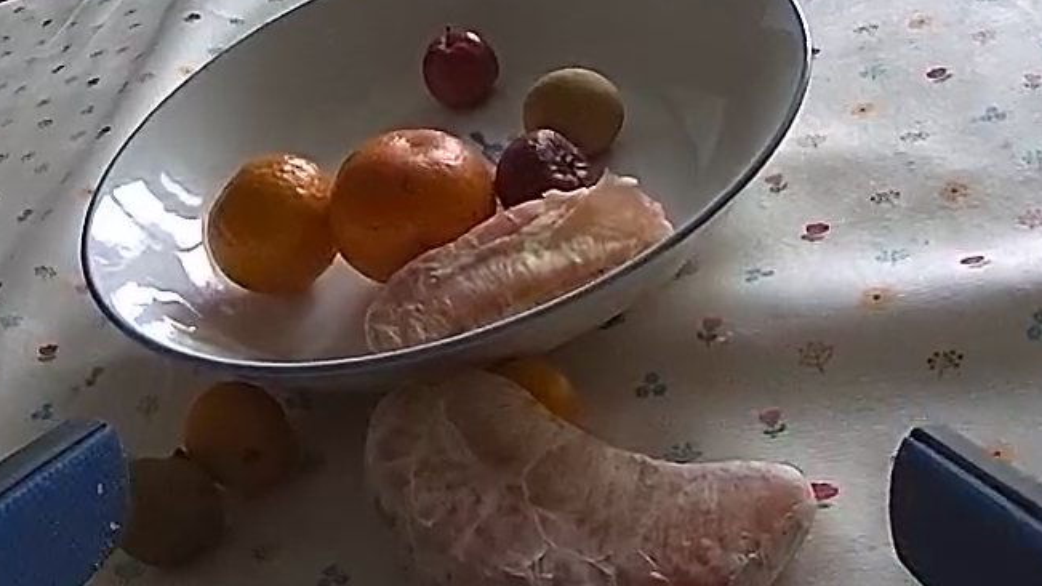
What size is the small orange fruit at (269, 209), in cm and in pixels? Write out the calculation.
Physical span: about 3.7 cm
Opposite edges: (269, 156), (269, 293)
Span in pixels = 293 - 156 = 137 px
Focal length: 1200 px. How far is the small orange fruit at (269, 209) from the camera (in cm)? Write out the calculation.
Depth = focal length * physical span / span in pixels = 1200 * 3.7 / 137 = 32.4 cm
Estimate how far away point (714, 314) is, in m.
0.28
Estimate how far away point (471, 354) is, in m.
0.24
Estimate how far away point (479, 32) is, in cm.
40.2
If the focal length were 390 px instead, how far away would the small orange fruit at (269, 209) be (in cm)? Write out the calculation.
Depth = focal length * physical span / span in pixels = 390 * 3.7 / 137 = 10.5 cm
